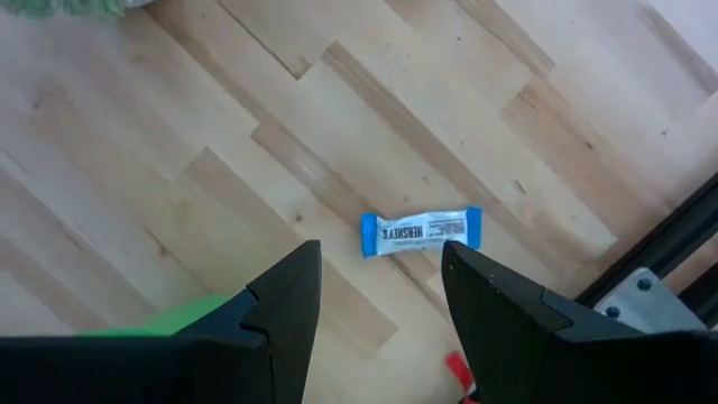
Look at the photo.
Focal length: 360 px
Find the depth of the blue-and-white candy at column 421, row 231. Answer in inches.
11
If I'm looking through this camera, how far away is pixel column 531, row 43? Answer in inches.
11
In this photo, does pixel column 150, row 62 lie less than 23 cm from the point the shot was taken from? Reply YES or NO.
NO
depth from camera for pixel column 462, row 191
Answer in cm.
29
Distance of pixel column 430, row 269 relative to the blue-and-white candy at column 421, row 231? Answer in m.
0.04
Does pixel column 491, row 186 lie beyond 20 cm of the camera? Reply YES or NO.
YES
